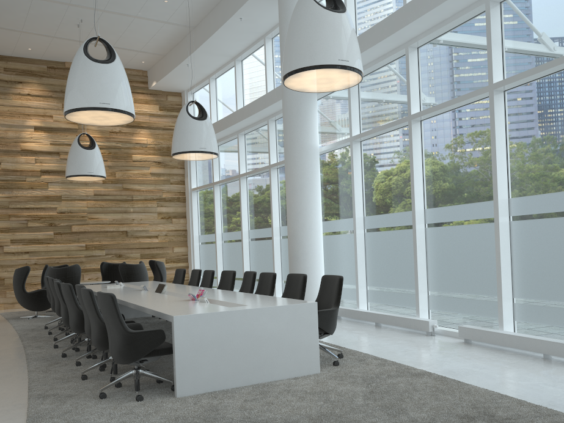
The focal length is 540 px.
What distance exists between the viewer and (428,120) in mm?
8004

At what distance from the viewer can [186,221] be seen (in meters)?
16.5

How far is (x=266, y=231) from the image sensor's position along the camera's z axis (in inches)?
506

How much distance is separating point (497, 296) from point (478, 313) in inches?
23.5

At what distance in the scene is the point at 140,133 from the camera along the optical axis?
16119mm

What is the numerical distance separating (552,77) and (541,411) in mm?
3825

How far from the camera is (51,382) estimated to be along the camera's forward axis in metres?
5.56

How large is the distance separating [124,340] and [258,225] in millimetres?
8533

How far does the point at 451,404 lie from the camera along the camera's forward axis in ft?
13.7

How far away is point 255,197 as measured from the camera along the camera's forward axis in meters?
13.3

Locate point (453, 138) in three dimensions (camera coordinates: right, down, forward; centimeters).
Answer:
(237, -101, 753)

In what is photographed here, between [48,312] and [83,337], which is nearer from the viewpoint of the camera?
[83,337]

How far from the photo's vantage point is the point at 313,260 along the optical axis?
981 cm

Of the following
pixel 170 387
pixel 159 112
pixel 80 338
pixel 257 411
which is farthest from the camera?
pixel 159 112

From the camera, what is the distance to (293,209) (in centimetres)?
992

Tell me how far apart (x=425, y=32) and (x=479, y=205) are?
2.63 metres

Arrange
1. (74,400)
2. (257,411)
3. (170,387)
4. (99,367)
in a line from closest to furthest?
(257,411), (74,400), (170,387), (99,367)

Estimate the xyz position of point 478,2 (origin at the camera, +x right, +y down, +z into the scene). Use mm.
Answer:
(2455, -2595, 6895)

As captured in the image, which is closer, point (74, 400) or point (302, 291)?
point (74, 400)

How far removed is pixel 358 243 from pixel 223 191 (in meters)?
6.34

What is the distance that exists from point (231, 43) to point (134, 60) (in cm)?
388

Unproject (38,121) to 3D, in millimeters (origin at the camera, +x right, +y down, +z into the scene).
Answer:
(-6556, -2416, 14930)

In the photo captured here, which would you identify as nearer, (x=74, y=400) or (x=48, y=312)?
(x=74, y=400)
